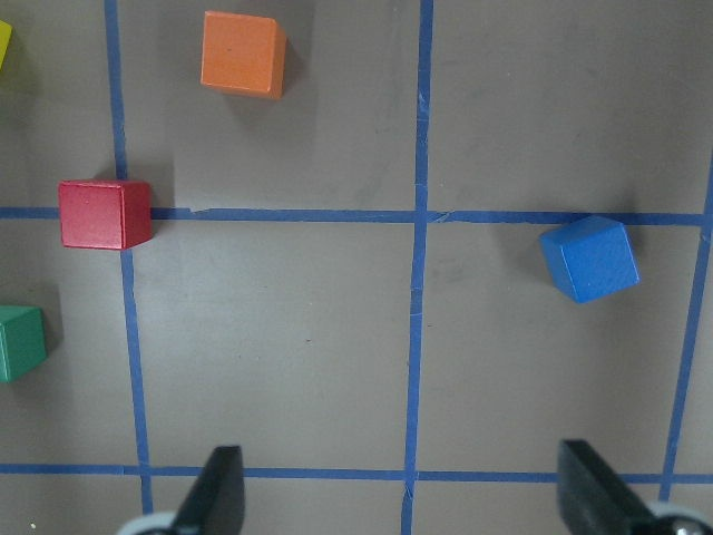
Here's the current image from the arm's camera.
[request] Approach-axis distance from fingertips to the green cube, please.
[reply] 0.261 m
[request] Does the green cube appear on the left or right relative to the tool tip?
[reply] Left
